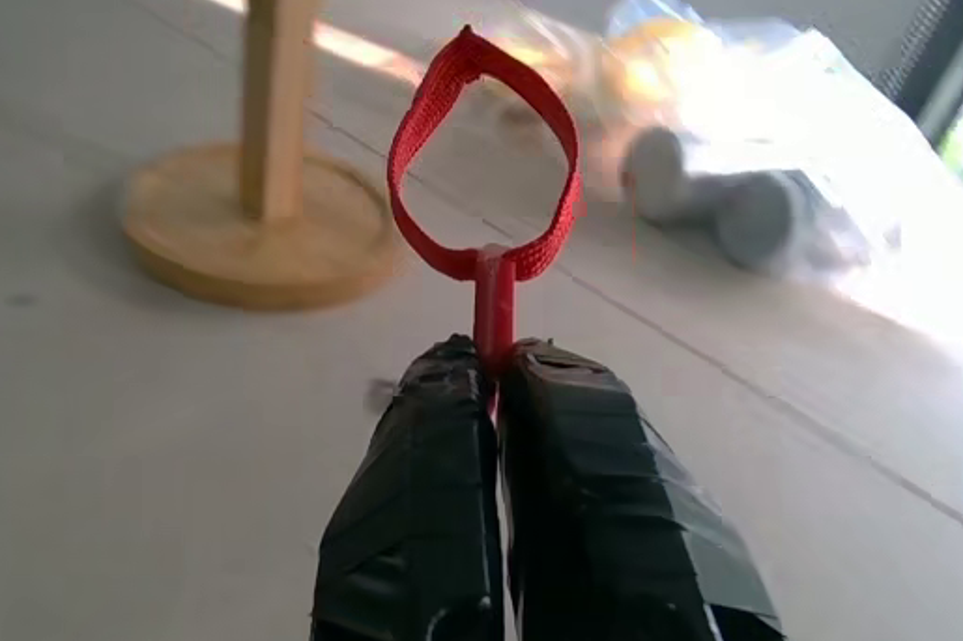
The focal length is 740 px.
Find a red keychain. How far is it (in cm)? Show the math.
Position in the image: (470, 58)
Endpoints: (389, 155), (563, 241)
Span in pixels = sqrt((563 - 389)^2 + (241 - 155)^2) = 194 px
Real span ≈ 2.9 cm
Distance = focal length * real span / span in pixels = 740 * 2.9 / 194 = 11.1 cm
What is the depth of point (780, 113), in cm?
42.1
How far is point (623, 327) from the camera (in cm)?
31.6
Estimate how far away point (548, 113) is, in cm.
11.0
